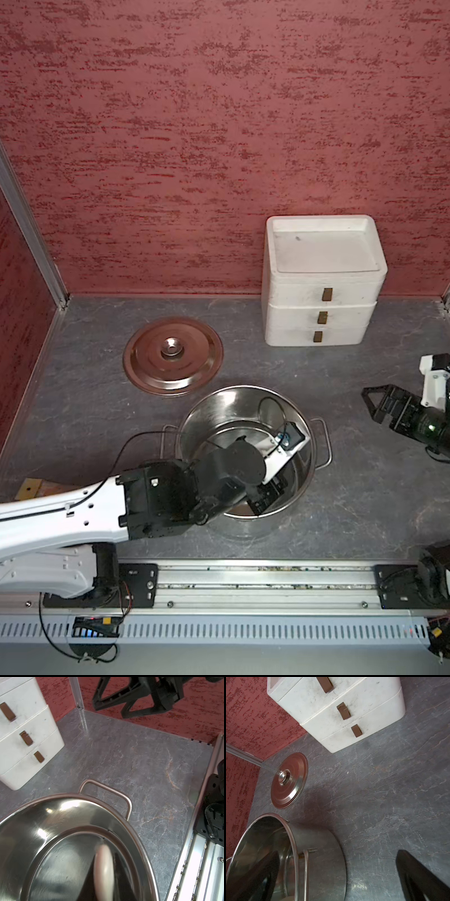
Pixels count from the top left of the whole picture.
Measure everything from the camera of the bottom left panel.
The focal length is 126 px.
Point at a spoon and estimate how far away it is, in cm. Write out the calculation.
Position in the image: (103, 870)
Edges: (93, 873), (114, 872)
Apparent span = sqrt((114 - 93)^2 + (873 - 872)^2) = 21 px
Physical span ≈ 1.2 cm
Distance = focal length * physical span / apparent span = 126 * 1.2 / 21 = 7.2 cm
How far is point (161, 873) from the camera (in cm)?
28.4
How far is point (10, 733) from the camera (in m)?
0.366
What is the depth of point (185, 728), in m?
0.550
